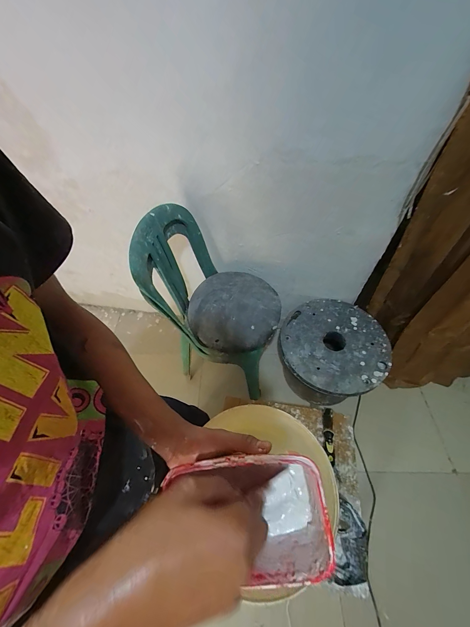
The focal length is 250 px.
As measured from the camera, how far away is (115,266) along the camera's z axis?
4.755ft

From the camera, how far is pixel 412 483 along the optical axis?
3.765 feet

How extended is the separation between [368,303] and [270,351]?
0.605 metres

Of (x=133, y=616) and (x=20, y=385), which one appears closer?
(x=133, y=616)

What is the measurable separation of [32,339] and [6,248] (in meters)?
0.076

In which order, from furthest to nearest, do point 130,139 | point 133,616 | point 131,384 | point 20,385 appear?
point 130,139 > point 131,384 > point 20,385 > point 133,616

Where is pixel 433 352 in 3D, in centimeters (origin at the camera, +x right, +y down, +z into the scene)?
(89.2, 17.4, 113.6)

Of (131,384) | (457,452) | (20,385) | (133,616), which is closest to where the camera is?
(133,616)

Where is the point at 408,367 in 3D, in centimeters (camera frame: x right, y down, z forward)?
(86.1, 26.9, 126.1)

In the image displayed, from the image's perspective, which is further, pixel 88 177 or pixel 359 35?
pixel 88 177

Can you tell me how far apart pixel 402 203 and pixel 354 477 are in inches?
36.88

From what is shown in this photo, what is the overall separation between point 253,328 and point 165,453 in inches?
26.57

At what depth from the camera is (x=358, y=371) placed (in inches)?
43.34

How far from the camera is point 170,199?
110.4 cm

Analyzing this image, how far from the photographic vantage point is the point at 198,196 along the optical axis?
105.7cm

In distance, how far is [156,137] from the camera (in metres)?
0.909

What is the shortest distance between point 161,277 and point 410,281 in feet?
3.727

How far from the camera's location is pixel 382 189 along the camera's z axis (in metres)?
0.874

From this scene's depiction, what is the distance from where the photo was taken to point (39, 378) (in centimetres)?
22.2

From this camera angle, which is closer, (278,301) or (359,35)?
(359,35)

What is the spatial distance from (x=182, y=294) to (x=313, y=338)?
65.7cm

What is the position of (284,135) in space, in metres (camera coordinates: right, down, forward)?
(0.146, -0.520, 0.742)

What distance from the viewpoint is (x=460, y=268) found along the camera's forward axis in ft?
3.362
